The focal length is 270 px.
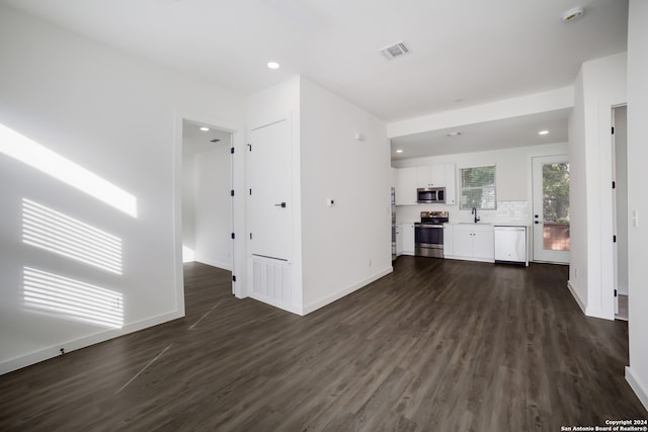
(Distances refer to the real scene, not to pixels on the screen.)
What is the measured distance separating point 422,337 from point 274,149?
2887 mm

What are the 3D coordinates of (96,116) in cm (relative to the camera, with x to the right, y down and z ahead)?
(-229, -100, 274)

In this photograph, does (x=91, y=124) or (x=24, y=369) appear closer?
(x=24, y=369)

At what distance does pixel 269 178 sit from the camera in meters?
3.76

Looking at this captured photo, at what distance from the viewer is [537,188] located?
20.7ft

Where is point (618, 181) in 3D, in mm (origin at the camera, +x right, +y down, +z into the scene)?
(4396, -515, 4059)

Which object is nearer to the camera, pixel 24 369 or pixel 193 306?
pixel 24 369

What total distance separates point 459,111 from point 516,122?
3.05 ft

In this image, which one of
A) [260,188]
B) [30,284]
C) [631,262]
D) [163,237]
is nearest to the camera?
[631,262]

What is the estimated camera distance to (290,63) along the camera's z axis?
123 inches

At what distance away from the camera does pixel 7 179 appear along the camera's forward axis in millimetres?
2275

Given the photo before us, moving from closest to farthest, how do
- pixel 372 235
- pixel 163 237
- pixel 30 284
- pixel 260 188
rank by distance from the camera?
pixel 30 284 → pixel 163 237 → pixel 260 188 → pixel 372 235

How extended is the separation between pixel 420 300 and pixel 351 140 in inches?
104

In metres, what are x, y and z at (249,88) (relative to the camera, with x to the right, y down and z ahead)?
(-1.05, -1.80, 3.84)

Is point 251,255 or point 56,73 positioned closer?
point 56,73

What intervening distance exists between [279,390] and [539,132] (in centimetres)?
609

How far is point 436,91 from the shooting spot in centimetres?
386

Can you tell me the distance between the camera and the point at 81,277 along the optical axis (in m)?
2.64

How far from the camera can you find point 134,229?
2.99m

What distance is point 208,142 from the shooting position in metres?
5.97

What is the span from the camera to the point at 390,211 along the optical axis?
18.3 feet

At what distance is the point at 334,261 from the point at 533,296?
2.94 m

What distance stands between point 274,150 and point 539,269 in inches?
231
